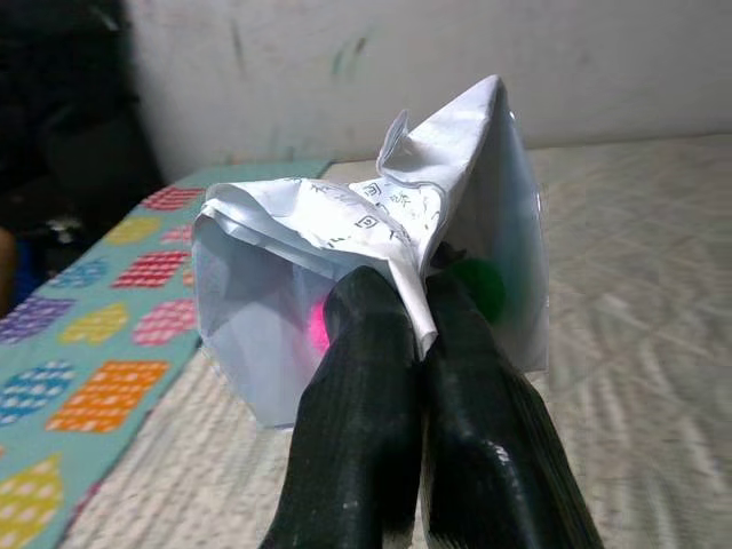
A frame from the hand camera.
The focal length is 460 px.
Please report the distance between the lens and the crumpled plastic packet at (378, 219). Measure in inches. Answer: 4.1 in.
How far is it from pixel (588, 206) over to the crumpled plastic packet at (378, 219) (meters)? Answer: 0.927 m.
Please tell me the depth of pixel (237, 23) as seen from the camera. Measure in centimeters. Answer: 123.6 cm.
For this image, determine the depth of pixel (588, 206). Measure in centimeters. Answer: 91.2 cm.
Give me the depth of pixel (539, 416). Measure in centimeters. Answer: 6.5 cm.
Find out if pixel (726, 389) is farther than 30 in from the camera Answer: No.
